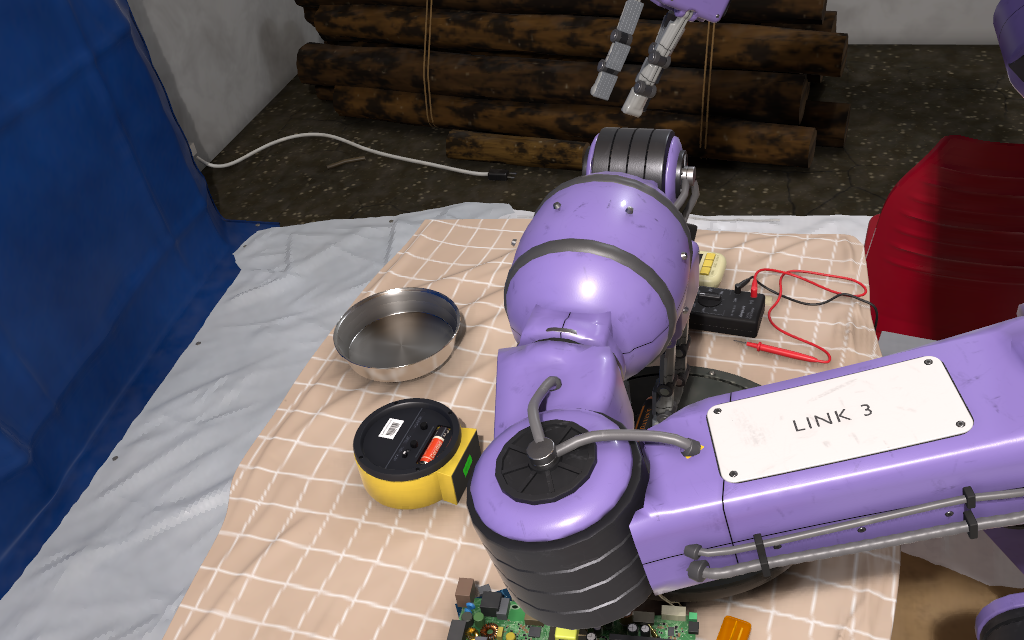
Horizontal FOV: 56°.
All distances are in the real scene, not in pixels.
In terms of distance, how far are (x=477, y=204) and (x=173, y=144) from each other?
68.0 cm

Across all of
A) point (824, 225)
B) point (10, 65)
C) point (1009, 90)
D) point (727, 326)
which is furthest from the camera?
point (1009, 90)

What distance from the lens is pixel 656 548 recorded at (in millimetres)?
492

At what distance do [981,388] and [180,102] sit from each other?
2.319 m

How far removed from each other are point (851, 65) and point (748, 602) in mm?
2129

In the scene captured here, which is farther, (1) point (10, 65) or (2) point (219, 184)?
(2) point (219, 184)

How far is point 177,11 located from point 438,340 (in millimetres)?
1663

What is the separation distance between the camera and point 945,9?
2.594m

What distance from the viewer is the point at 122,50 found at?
1913 millimetres

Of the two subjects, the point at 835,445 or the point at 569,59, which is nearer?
the point at 835,445

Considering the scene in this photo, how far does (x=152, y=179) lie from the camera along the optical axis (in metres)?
2.014

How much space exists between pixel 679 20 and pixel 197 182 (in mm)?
1439

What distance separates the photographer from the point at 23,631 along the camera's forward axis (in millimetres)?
1443

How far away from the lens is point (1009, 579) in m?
1.335

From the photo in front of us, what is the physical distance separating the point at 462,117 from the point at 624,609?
2.105 meters

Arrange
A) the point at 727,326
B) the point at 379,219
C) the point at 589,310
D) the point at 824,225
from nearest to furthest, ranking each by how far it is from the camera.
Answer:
1. the point at 589,310
2. the point at 727,326
3. the point at 824,225
4. the point at 379,219

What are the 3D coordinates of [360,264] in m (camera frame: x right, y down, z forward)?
(-0.331, -0.121, 2.117)

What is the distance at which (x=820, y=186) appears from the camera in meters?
2.165

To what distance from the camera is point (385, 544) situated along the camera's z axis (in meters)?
0.933

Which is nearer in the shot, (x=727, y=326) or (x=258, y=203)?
(x=727, y=326)

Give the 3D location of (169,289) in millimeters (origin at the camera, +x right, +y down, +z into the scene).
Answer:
(-727, -65, 2057)

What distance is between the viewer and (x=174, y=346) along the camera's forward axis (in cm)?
196.7

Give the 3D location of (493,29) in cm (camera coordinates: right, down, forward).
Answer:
(-4.6, -72.5, 241.9)
